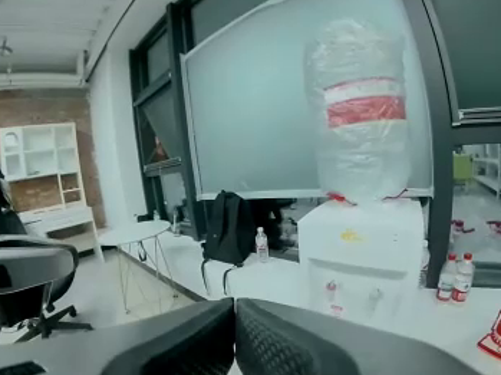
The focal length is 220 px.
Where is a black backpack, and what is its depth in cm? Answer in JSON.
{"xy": [228, 227], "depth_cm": 152.0}
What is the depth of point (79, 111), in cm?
322.2
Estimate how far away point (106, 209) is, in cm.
341.1
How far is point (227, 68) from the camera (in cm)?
154.0
